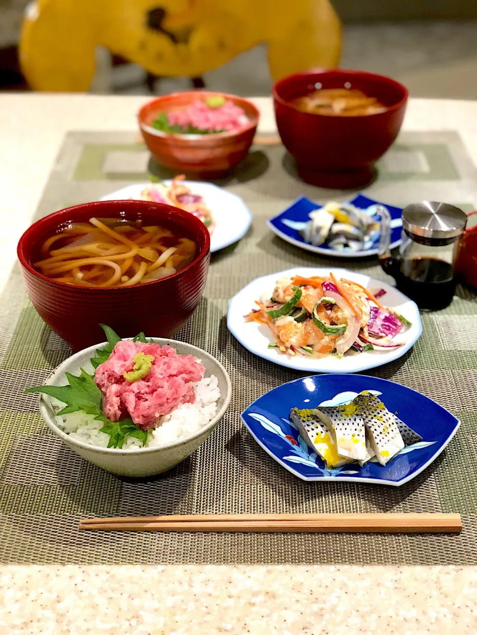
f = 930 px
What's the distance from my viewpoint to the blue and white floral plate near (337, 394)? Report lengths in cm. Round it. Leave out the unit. 67
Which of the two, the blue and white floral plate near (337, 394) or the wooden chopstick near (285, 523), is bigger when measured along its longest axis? wooden chopstick
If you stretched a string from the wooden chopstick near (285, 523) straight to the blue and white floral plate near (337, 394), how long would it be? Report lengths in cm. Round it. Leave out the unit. 11
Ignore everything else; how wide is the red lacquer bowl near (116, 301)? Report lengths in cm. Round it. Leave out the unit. 13
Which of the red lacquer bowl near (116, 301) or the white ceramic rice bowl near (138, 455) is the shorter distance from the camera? white ceramic rice bowl
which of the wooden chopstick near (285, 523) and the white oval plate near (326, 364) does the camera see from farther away white oval plate
